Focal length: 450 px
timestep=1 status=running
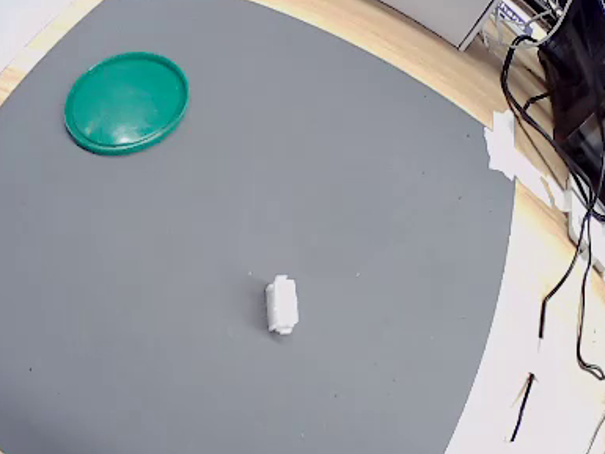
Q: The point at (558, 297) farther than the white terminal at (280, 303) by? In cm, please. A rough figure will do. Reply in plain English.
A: The depth of the point at (558, 297) exceeds that of the white terminal at (280, 303) by 8 centimetres.
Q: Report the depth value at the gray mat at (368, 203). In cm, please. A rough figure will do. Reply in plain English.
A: Looking through the camera, the gray mat at (368, 203) is about 28 centimetres away.
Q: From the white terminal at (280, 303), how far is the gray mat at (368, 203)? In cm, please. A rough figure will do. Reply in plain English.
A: The distance separating the white terminal at (280, 303) and the gray mat at (368, 203) is roughly 9 centimetres.
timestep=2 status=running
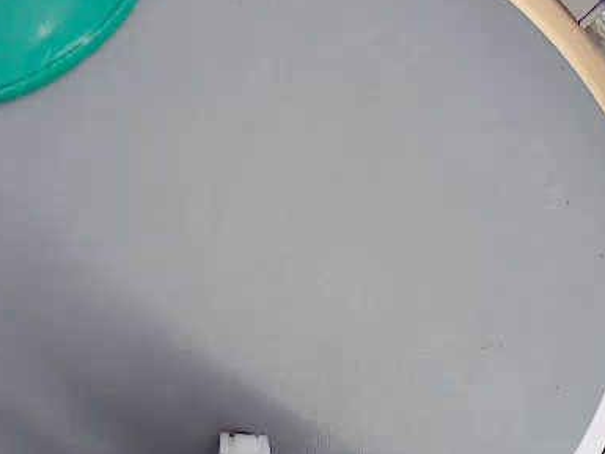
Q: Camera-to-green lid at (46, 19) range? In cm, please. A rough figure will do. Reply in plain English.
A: The distance between the camera and the green lid at (46, 19) comes out to 11 centimetres.
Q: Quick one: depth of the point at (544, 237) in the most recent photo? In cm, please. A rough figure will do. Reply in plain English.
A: The camera is separated from the point at (544, 237) in the most recent photo by 12 centimetres.
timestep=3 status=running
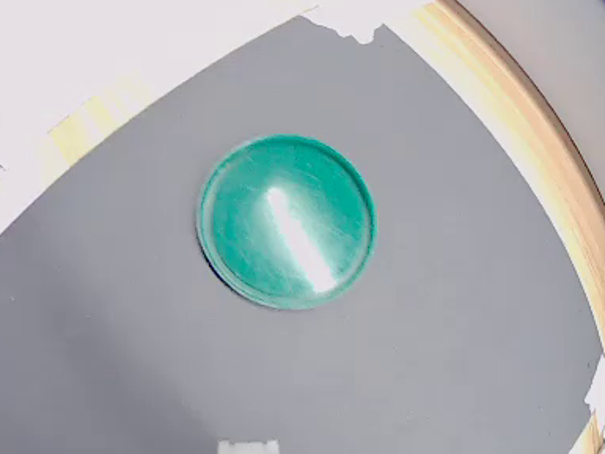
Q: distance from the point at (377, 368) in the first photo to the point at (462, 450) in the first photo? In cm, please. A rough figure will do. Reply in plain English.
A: The point at (462, 450) in the first photo lies at a distance from the point at (377, 368) in the first photo of about 10 centimetres.
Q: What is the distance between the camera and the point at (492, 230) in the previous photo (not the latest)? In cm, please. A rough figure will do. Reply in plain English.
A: The depth of the point at (492, 230) in the previous photo (not the latest) is 12 centimetres.
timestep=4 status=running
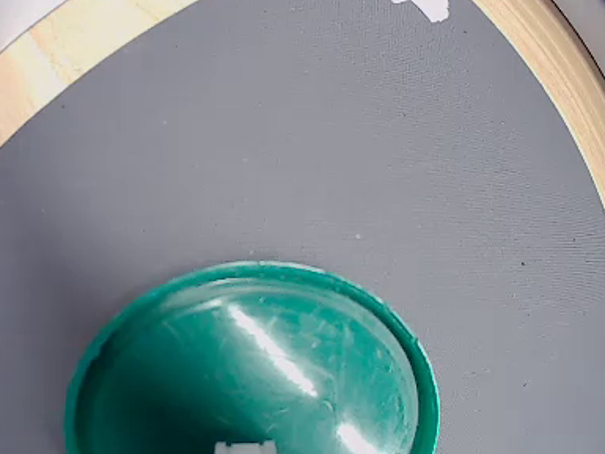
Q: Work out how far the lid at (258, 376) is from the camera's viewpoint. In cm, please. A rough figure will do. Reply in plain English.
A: The camera depth at the lid at (258, 376) is 9 centimetres.
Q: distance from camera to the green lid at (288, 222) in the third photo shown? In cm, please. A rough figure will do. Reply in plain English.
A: The green lid at (288, 222) in the third photo shown appears at a camera distance of 22 centimetres.
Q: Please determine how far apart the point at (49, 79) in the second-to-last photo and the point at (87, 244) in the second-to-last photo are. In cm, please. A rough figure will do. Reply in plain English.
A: The real-world distance between the point at (49, 79) in the second-to-last photo and the point at (87, 244) in the second-to-last photo is approximately 9 centimetres.
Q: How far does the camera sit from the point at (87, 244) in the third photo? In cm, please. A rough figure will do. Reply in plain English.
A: Along the camera's viewing axis, the point at (87, 244) in the third photo is 20 centimetres out.
